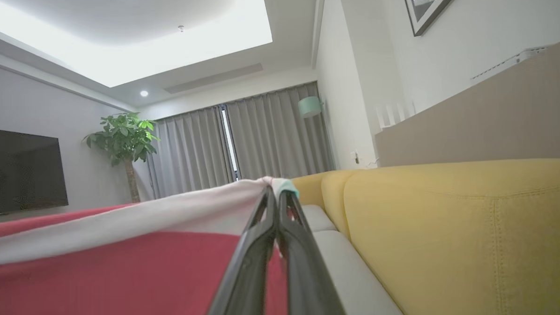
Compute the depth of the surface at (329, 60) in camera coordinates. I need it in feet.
around 8.2 feet
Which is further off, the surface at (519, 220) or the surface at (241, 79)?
the surface at (241, 79)
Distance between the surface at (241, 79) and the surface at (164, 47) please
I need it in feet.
around 4.1 feet
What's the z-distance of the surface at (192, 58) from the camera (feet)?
around 9.8 feet
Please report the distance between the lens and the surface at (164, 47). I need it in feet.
around 8.9 feet
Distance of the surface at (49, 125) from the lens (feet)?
around 7.6 feet
